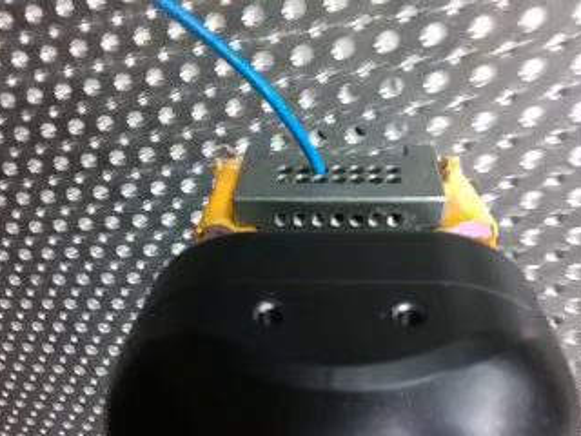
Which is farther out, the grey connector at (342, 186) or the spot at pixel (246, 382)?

the grey connector at (342, 186)

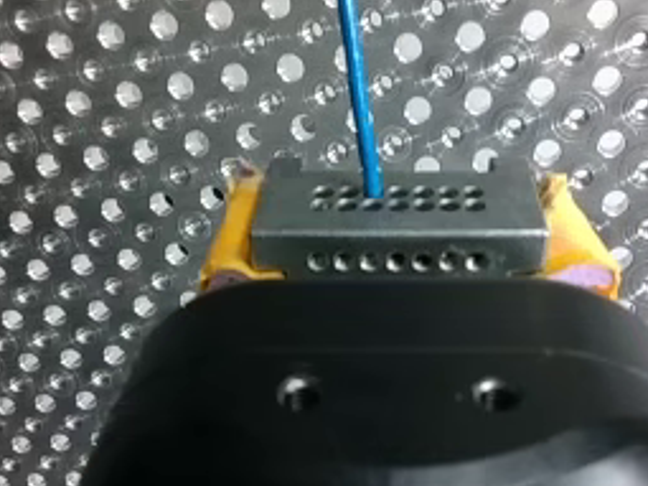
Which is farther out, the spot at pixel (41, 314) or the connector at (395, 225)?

the spot at pixel (41, 314)

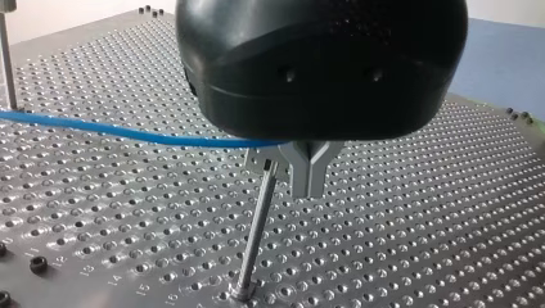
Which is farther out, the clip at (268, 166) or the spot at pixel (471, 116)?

the spot at pixel (471, 116)

